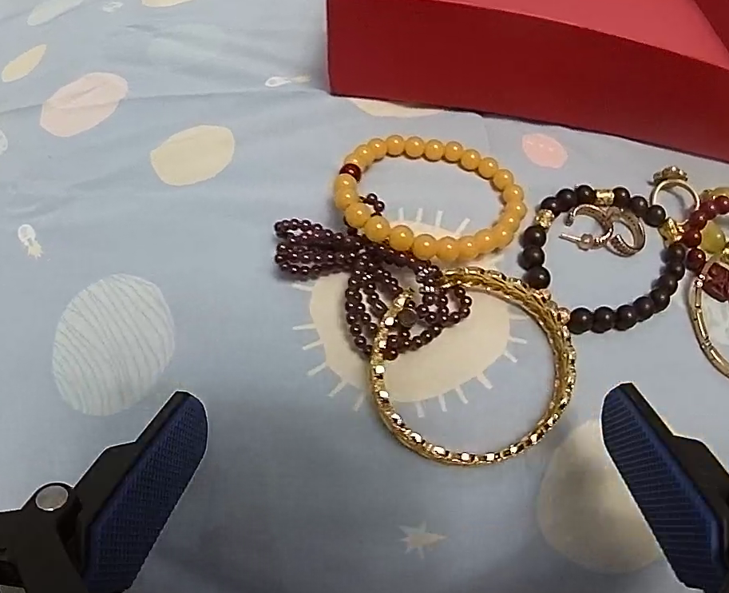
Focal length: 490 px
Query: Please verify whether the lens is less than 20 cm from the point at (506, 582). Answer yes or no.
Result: yes
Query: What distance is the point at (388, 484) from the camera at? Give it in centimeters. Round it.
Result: ~12 cm
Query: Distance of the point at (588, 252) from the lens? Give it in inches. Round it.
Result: ~6 in
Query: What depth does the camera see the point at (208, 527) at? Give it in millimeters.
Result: ~118 mm
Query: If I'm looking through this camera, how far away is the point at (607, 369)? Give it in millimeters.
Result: ~138 mm
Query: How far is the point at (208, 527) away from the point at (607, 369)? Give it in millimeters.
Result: ~125 mm
